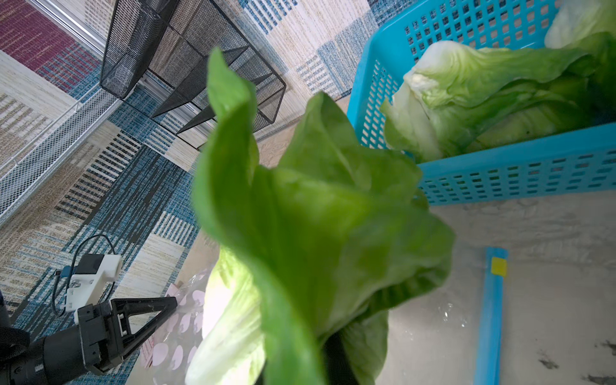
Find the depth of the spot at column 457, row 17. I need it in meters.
Roughly 0.274 m from the viewpoint.
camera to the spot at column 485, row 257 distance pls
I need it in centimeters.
19.6 cm from the camera.
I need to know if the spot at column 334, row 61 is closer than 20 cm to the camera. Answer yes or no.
no
